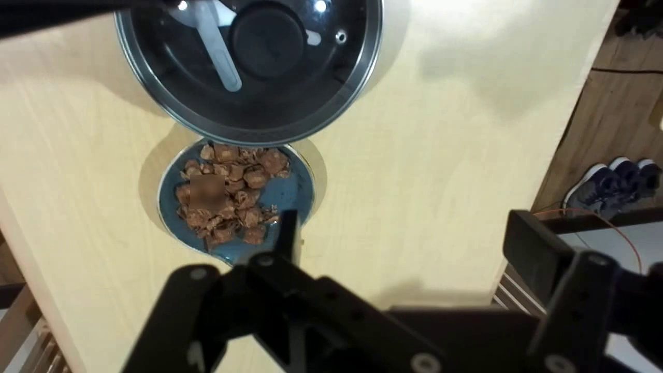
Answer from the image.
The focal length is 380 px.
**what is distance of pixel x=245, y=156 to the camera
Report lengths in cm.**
About 43.7 cm

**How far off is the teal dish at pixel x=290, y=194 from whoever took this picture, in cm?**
About 48.3 cm

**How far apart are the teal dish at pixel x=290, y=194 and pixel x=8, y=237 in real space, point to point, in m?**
About 0.327 m

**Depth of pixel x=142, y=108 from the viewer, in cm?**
About 39.9 cm

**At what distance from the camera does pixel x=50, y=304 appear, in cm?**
About 49.9 cm

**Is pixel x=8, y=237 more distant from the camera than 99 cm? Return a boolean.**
False

